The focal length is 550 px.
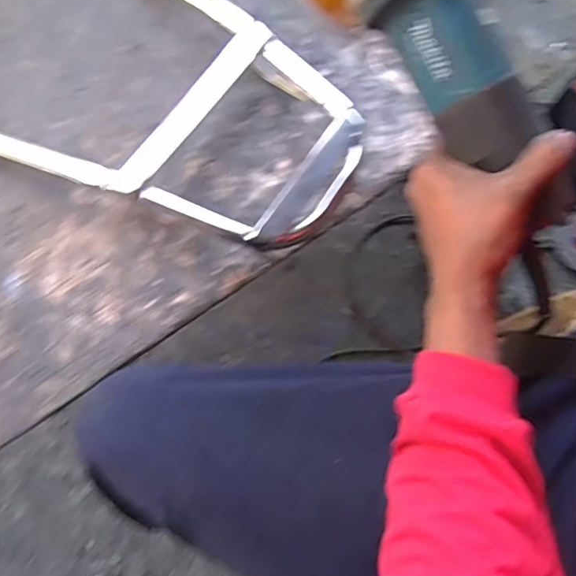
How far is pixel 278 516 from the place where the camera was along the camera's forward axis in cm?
37.1

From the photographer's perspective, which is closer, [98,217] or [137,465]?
[137,465]

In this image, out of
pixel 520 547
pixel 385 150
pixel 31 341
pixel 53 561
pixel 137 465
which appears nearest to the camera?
pixel 520 547

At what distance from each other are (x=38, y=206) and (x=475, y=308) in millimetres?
431

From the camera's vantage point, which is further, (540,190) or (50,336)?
(50,336)

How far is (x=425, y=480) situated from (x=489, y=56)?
0.262m

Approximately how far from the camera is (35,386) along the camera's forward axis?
0.503 m

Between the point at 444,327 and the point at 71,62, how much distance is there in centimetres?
50.5

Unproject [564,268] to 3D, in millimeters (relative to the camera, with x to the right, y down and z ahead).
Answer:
(476, -35, 981)

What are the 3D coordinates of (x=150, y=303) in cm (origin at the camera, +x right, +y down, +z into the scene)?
(-13.5, 1.5, 53.4)

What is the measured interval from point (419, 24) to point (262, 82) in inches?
11.24

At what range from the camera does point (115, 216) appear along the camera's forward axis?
1.810ft

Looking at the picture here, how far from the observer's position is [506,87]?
348mm

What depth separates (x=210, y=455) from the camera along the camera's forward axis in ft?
1.252

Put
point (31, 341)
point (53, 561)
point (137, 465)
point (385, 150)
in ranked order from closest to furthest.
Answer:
point (137, 465) → point (31, 341) → point (385, 150) → point (53, 561)

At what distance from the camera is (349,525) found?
0.374 m

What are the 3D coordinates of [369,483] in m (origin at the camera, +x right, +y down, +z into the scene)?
(0.056, 0.134, 0.387)

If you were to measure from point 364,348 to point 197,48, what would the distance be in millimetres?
540

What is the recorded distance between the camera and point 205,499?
0.374 meters

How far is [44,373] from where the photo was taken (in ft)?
1.663

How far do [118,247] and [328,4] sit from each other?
30.1cm

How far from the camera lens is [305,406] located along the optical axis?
1.324 ft

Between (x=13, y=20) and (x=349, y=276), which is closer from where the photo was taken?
(x=13, y=20)
